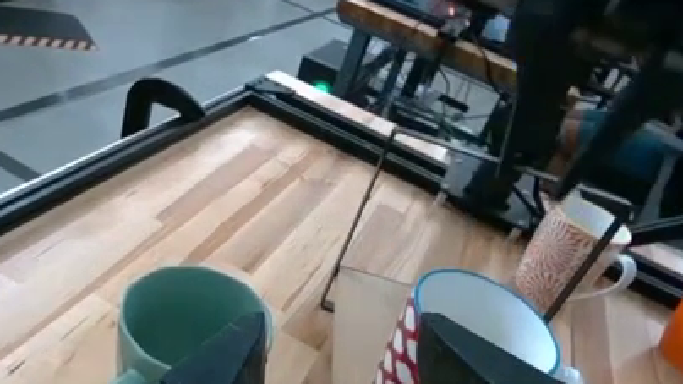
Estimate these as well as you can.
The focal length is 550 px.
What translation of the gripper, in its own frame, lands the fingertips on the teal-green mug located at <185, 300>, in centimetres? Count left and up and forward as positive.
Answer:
[8.5, -10.0, 22.3]
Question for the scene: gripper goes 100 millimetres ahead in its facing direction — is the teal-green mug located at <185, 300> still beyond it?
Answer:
Yes.
